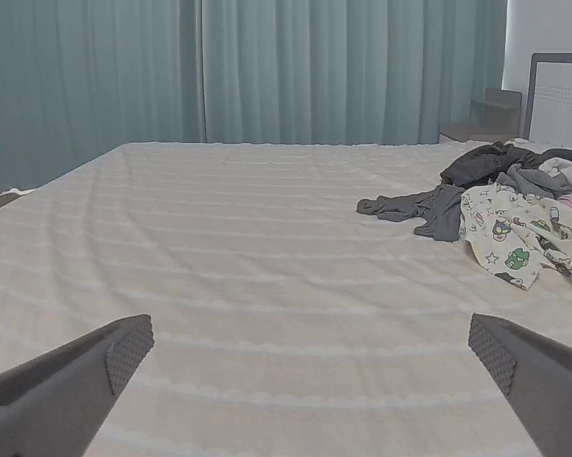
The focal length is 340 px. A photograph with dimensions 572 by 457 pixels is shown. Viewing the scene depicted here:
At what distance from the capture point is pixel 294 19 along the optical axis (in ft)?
4.823

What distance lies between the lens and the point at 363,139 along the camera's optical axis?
5.715ft

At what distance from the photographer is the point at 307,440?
1.062 feet

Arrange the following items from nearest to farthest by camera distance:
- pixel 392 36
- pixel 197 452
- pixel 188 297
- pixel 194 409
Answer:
1. pixel 197 452
2. pixel 194 409
3. pixel 188 297
4. pixel 392 36

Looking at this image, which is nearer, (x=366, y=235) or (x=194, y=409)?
(x=194, y=409)

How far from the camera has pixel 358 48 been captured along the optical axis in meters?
1.522

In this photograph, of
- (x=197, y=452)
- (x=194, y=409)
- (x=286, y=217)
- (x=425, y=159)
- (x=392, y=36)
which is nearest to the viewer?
(x=197, y=452)

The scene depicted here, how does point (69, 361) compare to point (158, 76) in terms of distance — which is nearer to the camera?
point (69, 361)

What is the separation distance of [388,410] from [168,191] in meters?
0.815

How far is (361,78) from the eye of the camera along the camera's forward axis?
62.73 inches

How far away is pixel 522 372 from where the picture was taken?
73 mm

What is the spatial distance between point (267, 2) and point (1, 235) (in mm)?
1491

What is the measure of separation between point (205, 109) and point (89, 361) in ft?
5.851

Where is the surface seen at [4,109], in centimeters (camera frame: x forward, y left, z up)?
(177.0, 187.2, 67.5)

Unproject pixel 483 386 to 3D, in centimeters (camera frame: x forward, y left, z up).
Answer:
(35.6, -22.6, -19.7)

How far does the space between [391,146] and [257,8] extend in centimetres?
96.5

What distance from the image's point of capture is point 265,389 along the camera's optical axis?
383 millimetres

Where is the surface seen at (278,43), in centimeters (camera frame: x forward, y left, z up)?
(152.9, 4.9, 92.1)

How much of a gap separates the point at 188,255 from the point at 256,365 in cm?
30.1

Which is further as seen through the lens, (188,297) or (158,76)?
(158,76)

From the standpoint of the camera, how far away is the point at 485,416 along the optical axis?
1.055 feet

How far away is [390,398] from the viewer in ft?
1.195

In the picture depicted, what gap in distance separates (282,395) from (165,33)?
5.771 ft
